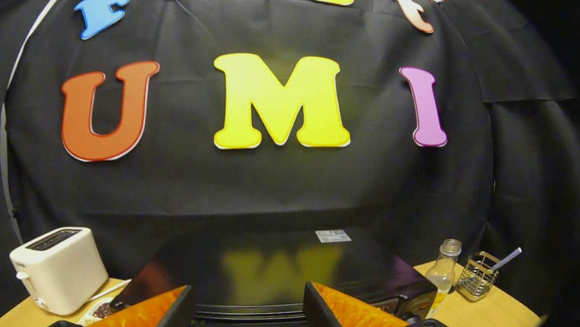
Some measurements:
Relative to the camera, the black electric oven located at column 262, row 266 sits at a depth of 22.2 centimetres.
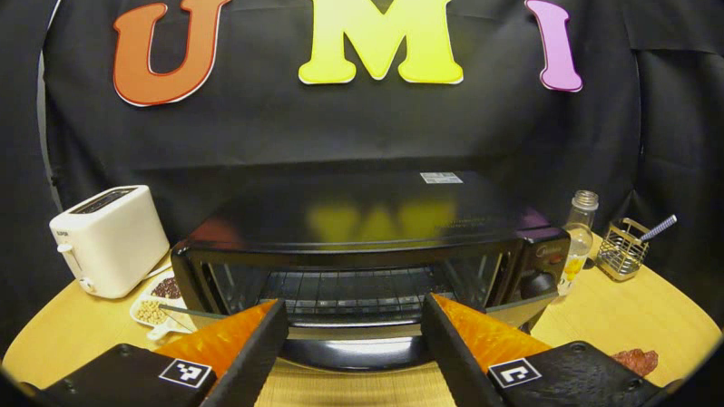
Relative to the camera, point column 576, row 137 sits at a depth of 54.1 centimetres.
